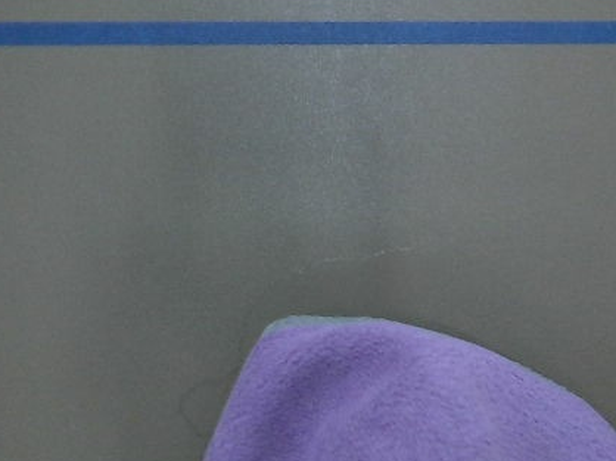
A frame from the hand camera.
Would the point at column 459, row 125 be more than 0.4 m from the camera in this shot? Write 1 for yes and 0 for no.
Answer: 0
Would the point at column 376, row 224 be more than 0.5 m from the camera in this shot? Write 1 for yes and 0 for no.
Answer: 0
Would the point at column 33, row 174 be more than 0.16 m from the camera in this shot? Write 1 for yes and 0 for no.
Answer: 1
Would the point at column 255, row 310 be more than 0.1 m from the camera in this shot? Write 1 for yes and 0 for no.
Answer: 1
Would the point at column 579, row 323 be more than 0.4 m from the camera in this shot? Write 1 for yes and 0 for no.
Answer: 0
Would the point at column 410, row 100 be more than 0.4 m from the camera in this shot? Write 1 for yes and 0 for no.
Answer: 0
